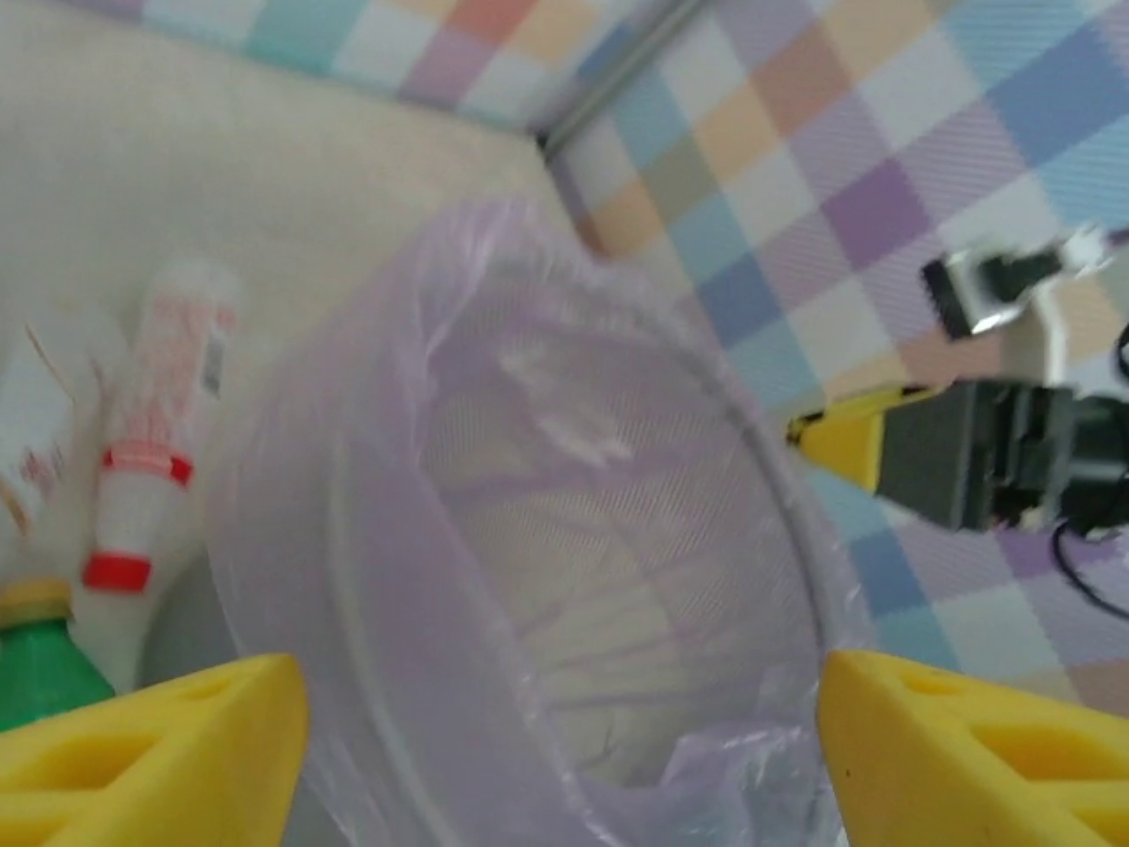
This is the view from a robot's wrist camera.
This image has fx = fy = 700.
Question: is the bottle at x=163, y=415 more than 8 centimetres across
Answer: no

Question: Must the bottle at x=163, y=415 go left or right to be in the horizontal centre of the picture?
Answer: right

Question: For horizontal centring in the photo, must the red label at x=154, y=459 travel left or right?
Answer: right

